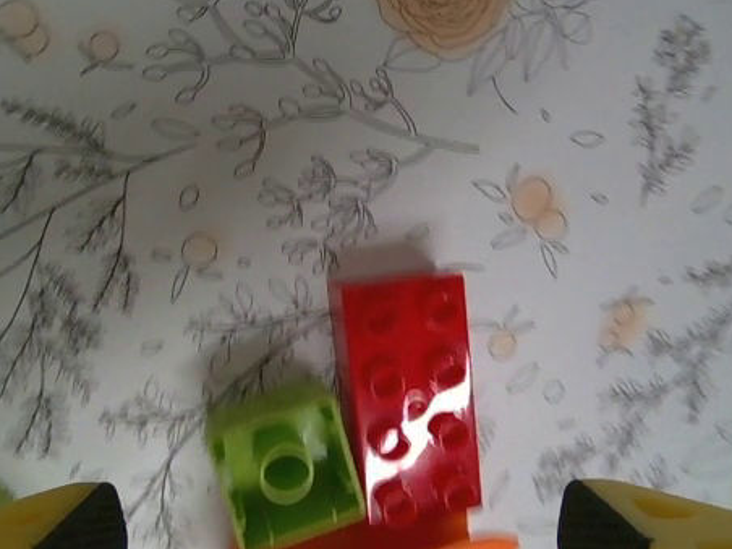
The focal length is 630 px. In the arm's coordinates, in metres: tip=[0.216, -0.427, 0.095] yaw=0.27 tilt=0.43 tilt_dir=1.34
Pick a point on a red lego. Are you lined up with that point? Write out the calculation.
Red lego: at (400, 327)
Where the gripper would land: (287, 408)
Error right in the image ≈ 0.029 m
Error up in the image ≈ 0.018 m
Image right, in the arm's axes = (cos(yaw), sin(yaw)) = (cos(0.27), sin(0.27)) = (0.964, 0.267)
Image up, in the arm's axes = (-sin(yaw), cos(yaw)) = (-0.267, 0.964)
Move = error right · image right + error up · image up = 0.029 · (0.964, 0.267) + 0.018 · (-0.267, 0.964) = (0.023, 0.025) m
New position = tip + move = (0.216, -0.427) + (0.023, 0.025) = (0.239, -0.402) m
Distance to move = √(0.023² + 0.025²) = 0.034 m
Lined up (within 0.02 m)? 0.034 ≥ 0.02, so no
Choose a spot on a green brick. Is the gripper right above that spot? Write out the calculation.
Green brick: at (285, 472)
Where the gripper would land: (287, 408)
Error right in the image ≈ 0.000 m
Error up in the image ≈ -0.016 m
Image right, in the arm's axes = (cos(yaw), sin(yaw)) = (cos(0.27), sin(0.27)) = (0.964, 0.267)
Image up, in the arm's axes = (-sin(yaw), cos(yaw)) = (-0.267, 0.964)
Move = error right · image right + error up · image up = 0.000 · (0.964, 0.267) + (-0.016) · (-0.267, 0.964) = (0.004, -0.015) m
New position = tip + move = (0.216, -0.427) + (0.004, -0.015) = (0.220, -0.442) m
Distance to move = √(0.004² + (-0.015)²) = 0.016 m
Lined up (within 0.02 m)? 0.016 < 0.02, so yes
